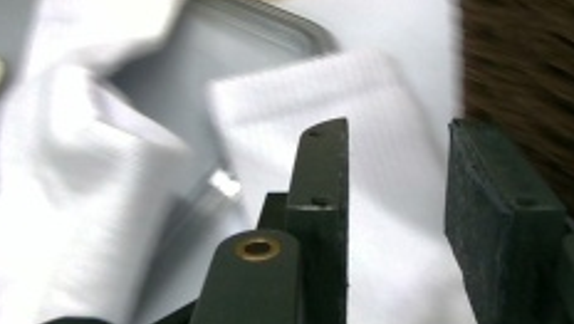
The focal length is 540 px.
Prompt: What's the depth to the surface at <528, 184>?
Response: 3.0 in.

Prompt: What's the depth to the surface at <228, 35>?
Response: 9.5 in.

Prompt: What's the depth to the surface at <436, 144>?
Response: 7.3 in.

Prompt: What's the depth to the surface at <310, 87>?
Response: 7.6 in.

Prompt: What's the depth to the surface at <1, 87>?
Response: 10.0 in.

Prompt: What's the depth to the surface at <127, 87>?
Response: 9.3 in.

